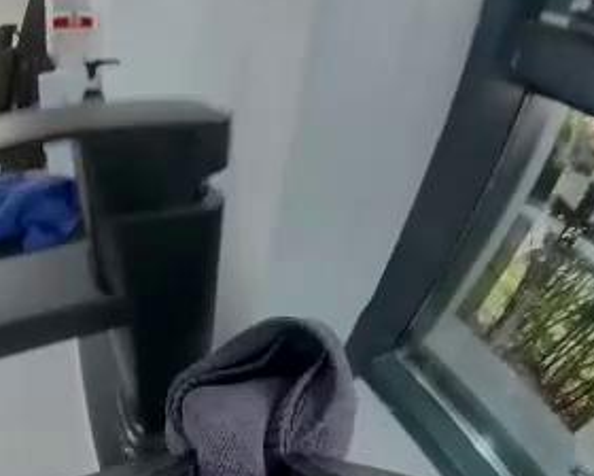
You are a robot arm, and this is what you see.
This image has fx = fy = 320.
Q1. depth from camera for the surface at (520, 137)
[cm]
A1. 44.0 centimetres

Q2. Check whether the distance from the camera to the surface at (391, 177) is below 20 centimetres.
A2. no

Q3. Tell me the distance from the viewpoint to the grey-purple cloth located at (257, 389). [cm]
A3. 10.0 centimetres

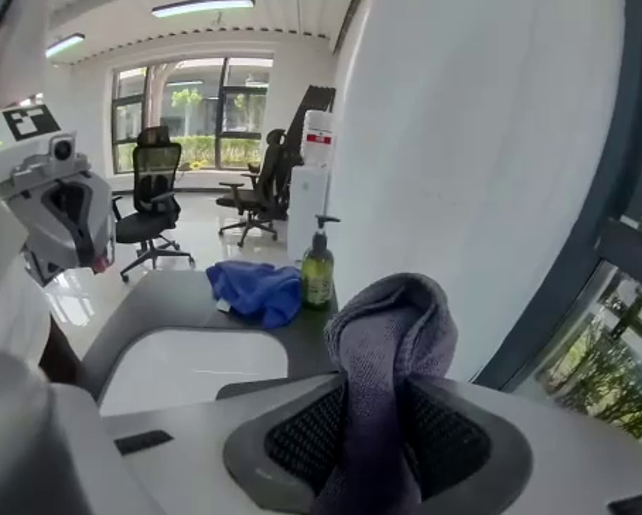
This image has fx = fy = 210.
Q4. depth from camera for the cloth located at (381, 388)
[cm]
A4. 8.6 centimetres

Q5. Check whether the distance from the camera to the surface at (307, 145) is below 90 centimetres.
A5. no

Q6. Tell me the distance from the viewpoint to the surface at (269, 285). [cm]
A6. 41.1 centimetres

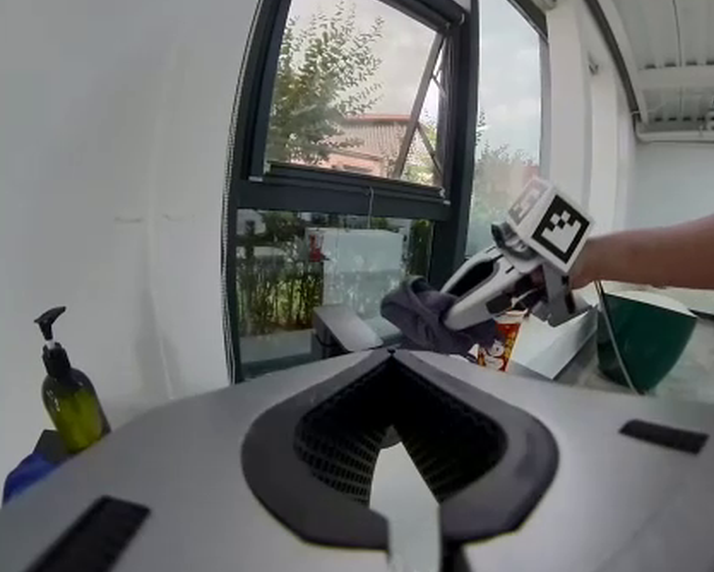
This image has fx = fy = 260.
Q7. depth from camera for the surface at (540, 172)
[cm]
A7. 139.6 centimetres

Q8. Check whether the distance from the camera to the surface at (216, 244) is below 14 centimetres.
A8. no

Q9. Tell me the distance from the viewpoint to the surface at (269, 290). [cm]
A9. 83.2 centimetres

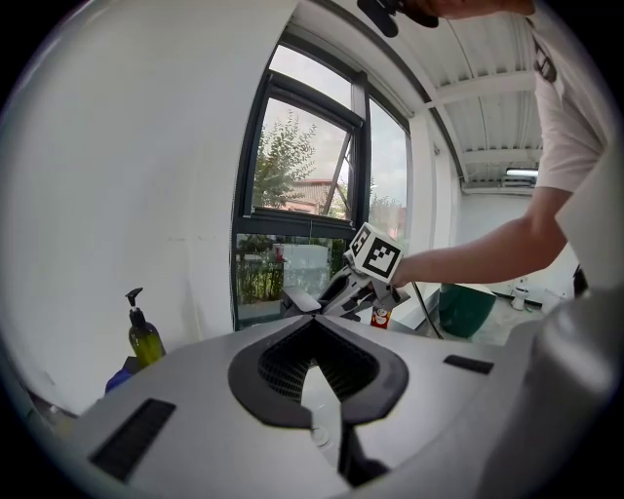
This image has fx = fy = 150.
Q10. depth from camera for the surface at (432, 216)
[cm]
A10. 117.4 centimetres

Q11. Check whether the distance from the camera to the surface at (427, 203) is below 220 centimetres.
A11. yes

Q12. Tell me the distance from the viewpoint to the faucet located at (301, 301). [cm]
A12. 25.1 centimetres

